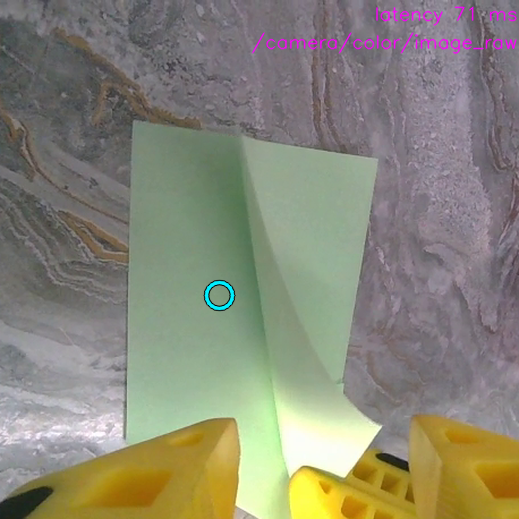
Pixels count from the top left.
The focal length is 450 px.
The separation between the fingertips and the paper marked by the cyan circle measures 7.4 centimeters.
